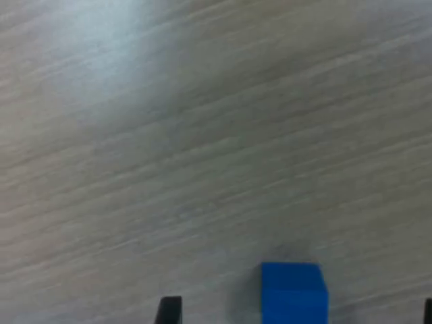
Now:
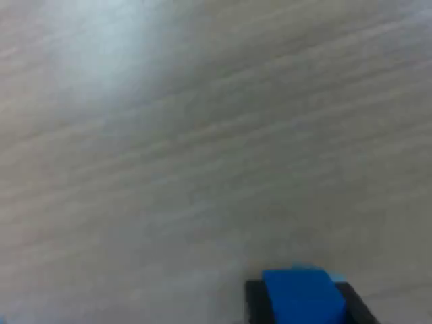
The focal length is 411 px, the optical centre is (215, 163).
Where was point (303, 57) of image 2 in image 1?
[288, 81]
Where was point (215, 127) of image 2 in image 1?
[206, 149]
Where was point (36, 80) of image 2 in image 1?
[34, 109]
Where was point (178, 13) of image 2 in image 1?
[168, 42]
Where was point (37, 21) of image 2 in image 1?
[33, 53]
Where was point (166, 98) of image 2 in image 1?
[158, 123]
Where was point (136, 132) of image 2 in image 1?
[130, 156]
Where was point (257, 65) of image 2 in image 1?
[244, 89]
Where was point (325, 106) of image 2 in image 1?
[311, 127]
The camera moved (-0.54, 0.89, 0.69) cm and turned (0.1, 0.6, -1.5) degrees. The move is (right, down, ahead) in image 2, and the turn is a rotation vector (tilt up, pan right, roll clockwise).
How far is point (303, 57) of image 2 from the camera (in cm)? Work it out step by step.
Match in image 1: (288, 81)
Lens distortion: small
With the camera's turn undone = (288, 81) rotated by (-0.1, -0.6, 1.5) degrees = (286, 84)
Parallax in y = 84 − 57 = 27 px
Pixels from centre = 84 − 163 = -79 px
Depth = (focal length × move down − pixels from centre × move ahead) / parallax = (411 × 0.89 − (-79) × 0.69) / 27 = (365.79 − (-54.51)) / 27 = 420.3 / 27 = 15.6 cm
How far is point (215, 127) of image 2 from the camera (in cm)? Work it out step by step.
Match in image 1: (206, 149)
Lens distortion: small
With the camera's turn undone = (206, 149) rotated by (-0.1, -0.6, 1.5) degrees = (202, 149)
Parallax in y = 149 − 127 = 22 px
Pixels from centre = 149 − 163 = -14 px
Depth = (focal length × move down − pixels from centre × move ahead) / parallax = (411 × 0.89 − (-14) × 0.69) / 22 = (365.79 − (-9.66)) / 22 = 375.45 / 22 = 17.1 cm
